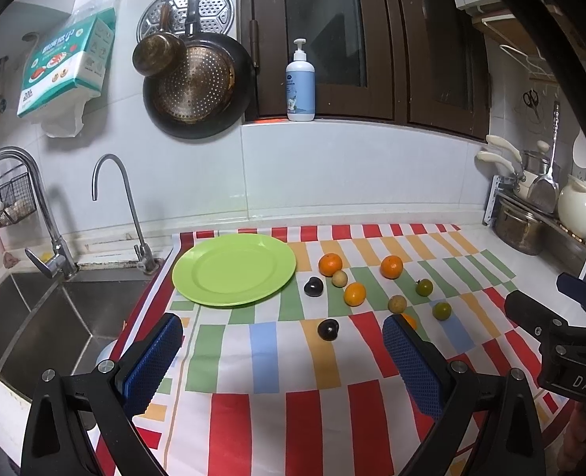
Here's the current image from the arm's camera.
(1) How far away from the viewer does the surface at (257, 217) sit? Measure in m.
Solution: About 0.528 m
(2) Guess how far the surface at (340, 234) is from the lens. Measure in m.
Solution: About 0.536 m
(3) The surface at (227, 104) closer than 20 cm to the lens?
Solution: No
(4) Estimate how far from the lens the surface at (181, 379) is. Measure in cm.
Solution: About 22.4 cm
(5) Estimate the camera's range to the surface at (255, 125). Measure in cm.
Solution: About 44.2 cm
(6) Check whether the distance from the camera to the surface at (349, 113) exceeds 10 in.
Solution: Yes
